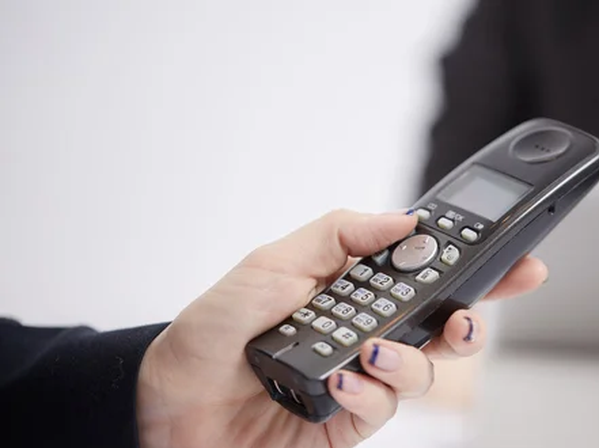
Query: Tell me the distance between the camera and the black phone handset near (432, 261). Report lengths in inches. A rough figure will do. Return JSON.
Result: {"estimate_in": 20}
